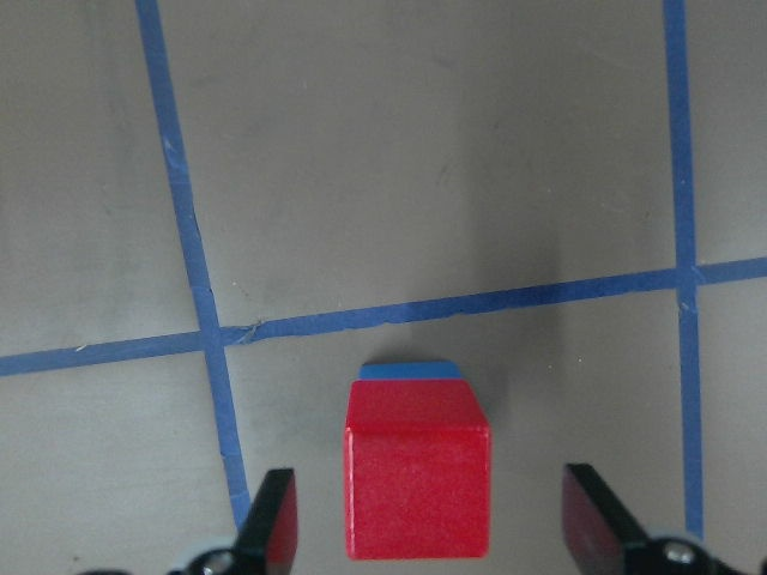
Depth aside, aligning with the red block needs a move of 0.2 cm to the left and 0.5 cm up.
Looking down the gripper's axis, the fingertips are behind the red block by 2.5 cm.
